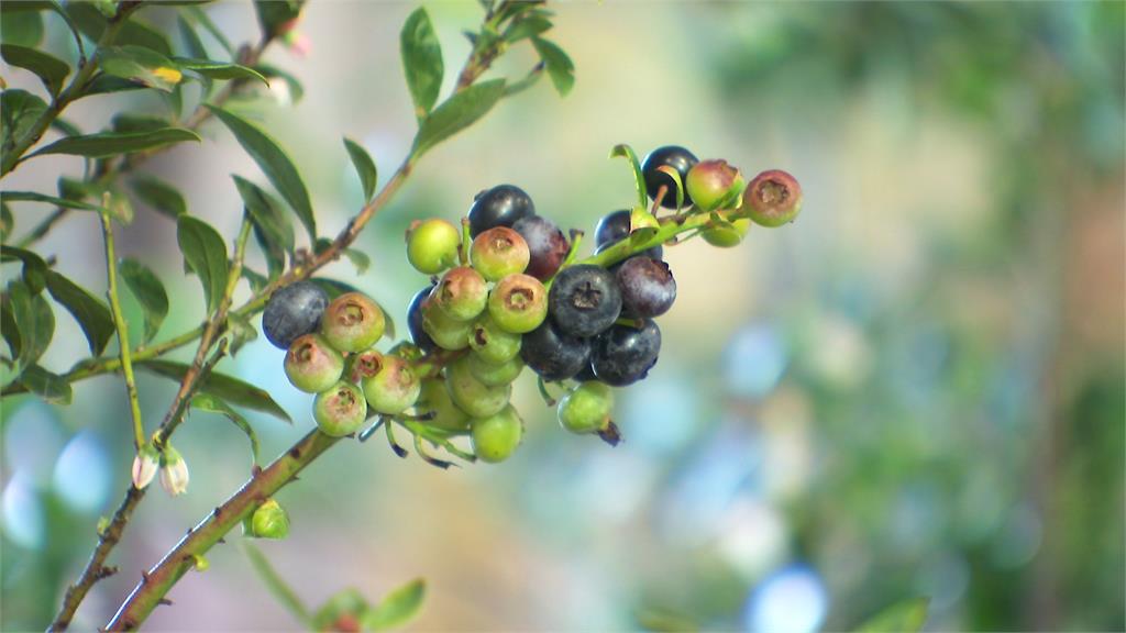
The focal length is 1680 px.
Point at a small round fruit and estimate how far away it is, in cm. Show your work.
Pixel: (584, 300)
Opposite edges: (556, 325), (613, 274)
Size in pixels = √((613 - 556)² + (325 - 274)²) = 76 px
Real size ≈ 1.2 cm
Depth = focal length · real size / size in pixels = 1680 · 1.2 / 76 = 26.5 cm
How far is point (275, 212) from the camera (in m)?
0.30
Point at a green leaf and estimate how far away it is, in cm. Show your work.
Pixel: (116, 143)
Opposite edges: (29, 156), (197, 134)
Size in pixels = √((197 - 29)² + (156 - 134)²) = 169 px
Real size ≈ 2.7 cm
Depth = focal length · real size / size in pixels = 1680 · 2.7 / 169 = 26.8 cm
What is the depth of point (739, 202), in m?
0.27
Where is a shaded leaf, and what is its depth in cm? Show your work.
Pixel: (222, 388)
Opposite edges: (142, 361), (291, 420)
Size in pixels = √((291 - 142)² + (420 - 361)²) = 160 px
Real size ≈ 2.8 cm
Depth = focal length · real size / size in pixels = 1680 · 2.8 / 160 = 29.4 cm
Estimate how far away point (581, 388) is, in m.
0.28
